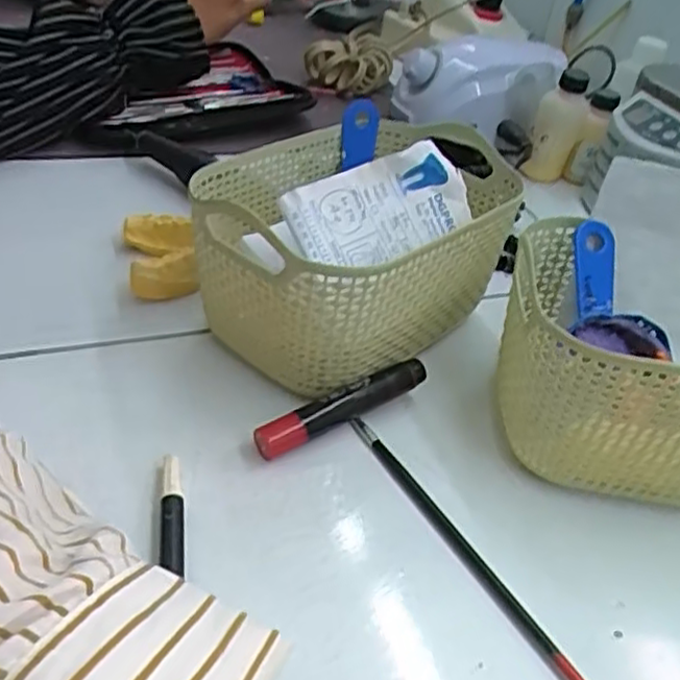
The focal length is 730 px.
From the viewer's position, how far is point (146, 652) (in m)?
0.190

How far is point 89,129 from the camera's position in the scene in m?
0.564

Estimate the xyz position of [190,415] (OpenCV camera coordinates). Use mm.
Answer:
(-70, 35, 342)

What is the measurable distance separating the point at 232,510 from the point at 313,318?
0.290 ft

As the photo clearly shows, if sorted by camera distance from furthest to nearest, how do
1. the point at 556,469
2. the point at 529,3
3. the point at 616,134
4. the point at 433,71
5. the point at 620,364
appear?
1. the point at 529,3
2. the point at 433,71
3. the point at 616,134
4. the point at 556,469
5. the point at 620,364

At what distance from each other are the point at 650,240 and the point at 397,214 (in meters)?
0.122

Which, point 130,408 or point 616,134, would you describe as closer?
point 130,408

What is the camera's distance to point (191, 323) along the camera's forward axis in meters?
0.391

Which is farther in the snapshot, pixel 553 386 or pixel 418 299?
pixel 418 299

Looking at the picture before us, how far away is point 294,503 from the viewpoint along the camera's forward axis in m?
0.309

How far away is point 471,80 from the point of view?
2.006 ft

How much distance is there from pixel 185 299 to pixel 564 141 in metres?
0.333

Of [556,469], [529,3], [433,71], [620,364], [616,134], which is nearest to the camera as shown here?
[620,364]

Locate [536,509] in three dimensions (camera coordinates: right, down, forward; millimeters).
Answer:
(86, 74, 321)

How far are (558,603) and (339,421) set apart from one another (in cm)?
12.0

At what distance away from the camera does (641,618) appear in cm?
28.1

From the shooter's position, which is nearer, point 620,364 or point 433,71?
point 620,364

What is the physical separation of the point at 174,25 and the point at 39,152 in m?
0.162

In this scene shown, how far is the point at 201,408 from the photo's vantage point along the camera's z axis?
347 mm

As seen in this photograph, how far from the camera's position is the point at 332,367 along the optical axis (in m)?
0.336

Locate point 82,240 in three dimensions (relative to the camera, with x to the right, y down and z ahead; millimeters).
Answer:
(-193, -75, 549)

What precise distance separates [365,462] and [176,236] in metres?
0.201

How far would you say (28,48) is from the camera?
0.484 m
